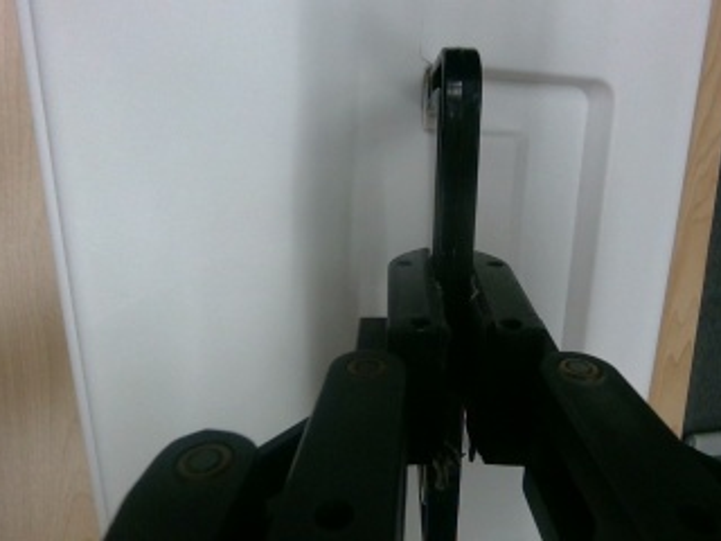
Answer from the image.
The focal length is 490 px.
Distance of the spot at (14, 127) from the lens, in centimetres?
25.2 cm

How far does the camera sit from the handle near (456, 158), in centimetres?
8.8 cm

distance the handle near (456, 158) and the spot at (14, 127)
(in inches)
10.0 in

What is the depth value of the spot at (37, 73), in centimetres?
24.7 cm

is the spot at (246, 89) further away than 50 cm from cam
no

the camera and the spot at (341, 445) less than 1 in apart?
no

